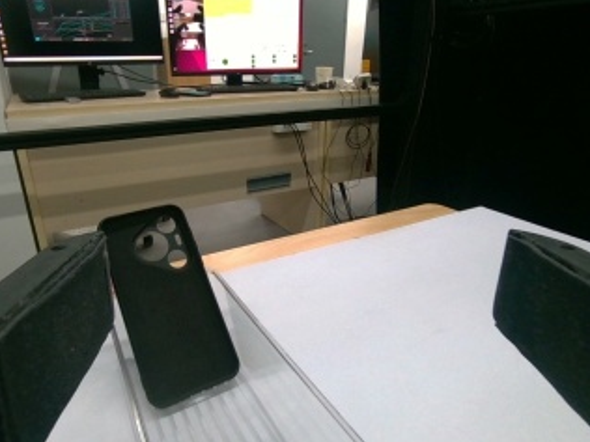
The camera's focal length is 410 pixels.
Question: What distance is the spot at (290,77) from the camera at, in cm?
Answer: Roughly 207.2 cm.

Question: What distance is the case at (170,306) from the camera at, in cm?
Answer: Roughly 33.6 cm.

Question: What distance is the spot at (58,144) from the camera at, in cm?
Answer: Roughly 98.2 cm.

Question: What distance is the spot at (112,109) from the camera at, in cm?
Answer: Roughly 129.7 cm.

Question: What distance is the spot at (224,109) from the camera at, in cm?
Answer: Roughly 149.9 cm.

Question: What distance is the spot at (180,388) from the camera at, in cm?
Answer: Roughly 31.2 cm.

